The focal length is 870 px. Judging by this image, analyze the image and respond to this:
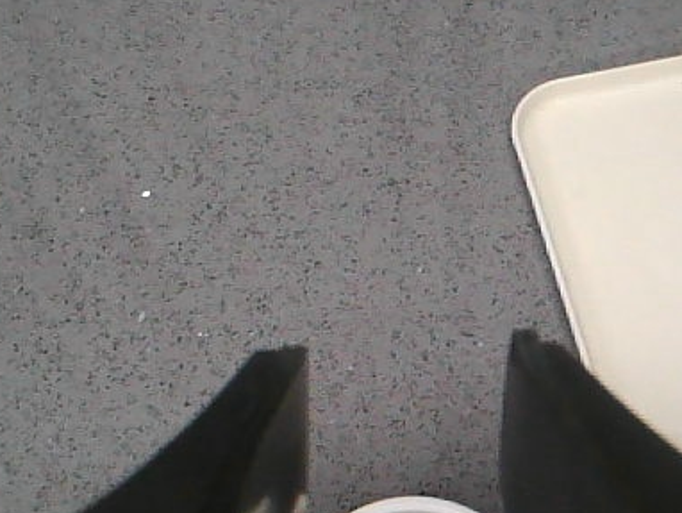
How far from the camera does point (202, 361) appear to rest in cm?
44.3

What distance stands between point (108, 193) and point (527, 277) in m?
0.235

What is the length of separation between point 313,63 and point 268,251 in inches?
5.04

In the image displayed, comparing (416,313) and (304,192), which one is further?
(304,192)

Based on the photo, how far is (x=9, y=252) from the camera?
0.487 m

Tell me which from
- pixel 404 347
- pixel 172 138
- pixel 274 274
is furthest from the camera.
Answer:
pixel 172 138

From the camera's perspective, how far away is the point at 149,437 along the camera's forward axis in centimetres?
42.9

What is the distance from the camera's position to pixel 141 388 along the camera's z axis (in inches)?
17.37

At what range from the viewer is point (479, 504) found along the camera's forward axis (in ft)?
1.297

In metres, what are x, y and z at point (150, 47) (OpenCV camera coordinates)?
(-0.117, -0.129, 0.544)

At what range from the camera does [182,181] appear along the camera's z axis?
0.495m

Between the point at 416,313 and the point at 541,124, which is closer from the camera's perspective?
the point at 416,313

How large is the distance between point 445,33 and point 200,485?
1.554 feet

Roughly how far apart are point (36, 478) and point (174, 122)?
0.205 metres

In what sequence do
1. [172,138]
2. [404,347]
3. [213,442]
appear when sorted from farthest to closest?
[172,138], [404,347], [213,442]

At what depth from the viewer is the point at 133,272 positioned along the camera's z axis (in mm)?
472

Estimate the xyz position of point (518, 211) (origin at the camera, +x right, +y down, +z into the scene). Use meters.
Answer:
(0.094, -0.024, 0.459)

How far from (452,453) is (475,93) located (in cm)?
20.7

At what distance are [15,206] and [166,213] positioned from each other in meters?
0.086

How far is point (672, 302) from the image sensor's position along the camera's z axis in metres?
0.422

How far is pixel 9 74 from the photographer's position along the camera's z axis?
54.7cm

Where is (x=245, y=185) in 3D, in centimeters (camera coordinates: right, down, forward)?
(-5.3, -4.0, 48.9)

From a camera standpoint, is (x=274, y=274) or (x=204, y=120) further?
(x=204, y=120)
